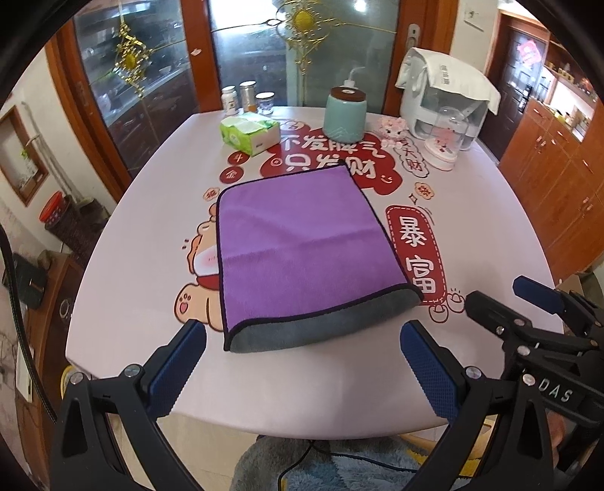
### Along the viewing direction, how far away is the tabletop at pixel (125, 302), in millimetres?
approximately 324 mm

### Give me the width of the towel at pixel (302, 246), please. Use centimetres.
approximately 29.6 cm

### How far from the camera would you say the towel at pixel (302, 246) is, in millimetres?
approximately 380 mm

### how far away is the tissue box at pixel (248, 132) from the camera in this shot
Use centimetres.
approximately 47.3 cm

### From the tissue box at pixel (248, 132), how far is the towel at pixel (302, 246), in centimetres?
approximately 30.9 cm

